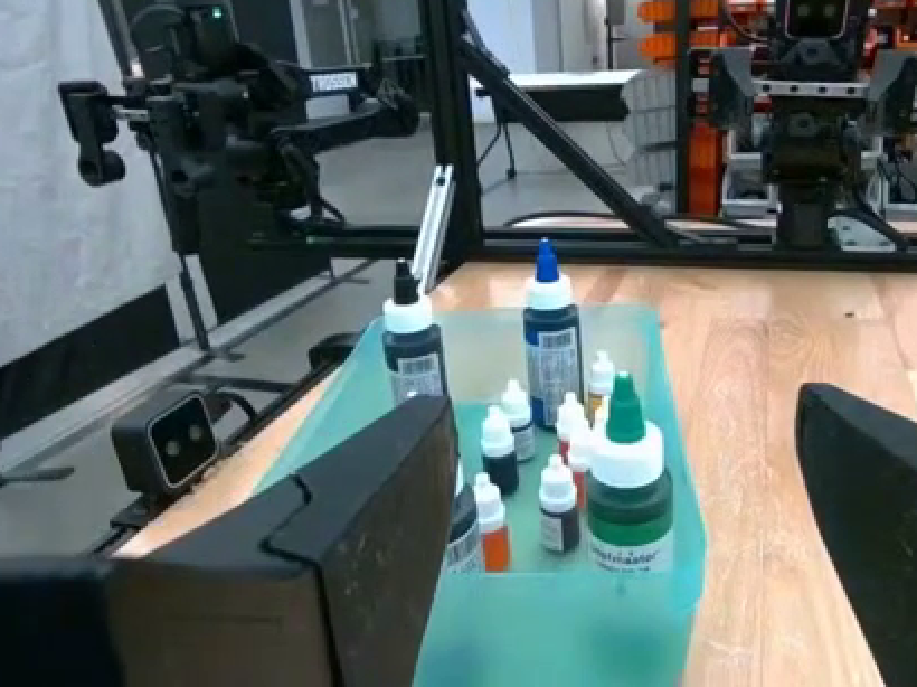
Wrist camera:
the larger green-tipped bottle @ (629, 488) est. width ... 28 mm.
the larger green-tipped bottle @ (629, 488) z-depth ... 260 mm.
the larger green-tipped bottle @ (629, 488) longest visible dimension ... 71 mm.
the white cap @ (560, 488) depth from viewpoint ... 353 mm.
